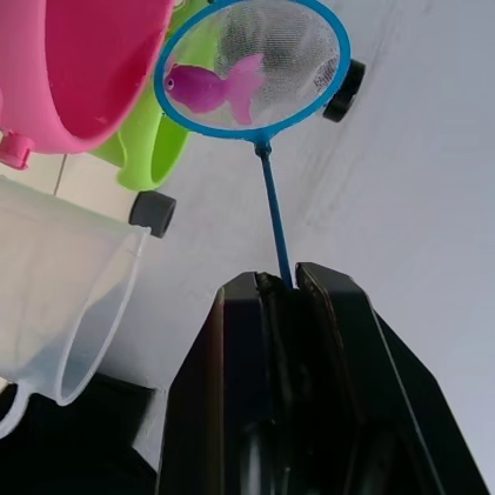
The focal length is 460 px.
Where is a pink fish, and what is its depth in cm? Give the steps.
Pixel: (195, 87)
Edges: (169, 93), (259, 89)
Size in the image = √((259 − 169)² + (93 − 89)²) = 90 px
True size ≈ 3.5 cm
Depth = focal length × true size / size in the image = 460 × 3.5 / 90 = 17.9 cm
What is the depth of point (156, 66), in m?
0.172
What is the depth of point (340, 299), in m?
0.071
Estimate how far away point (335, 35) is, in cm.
17.0
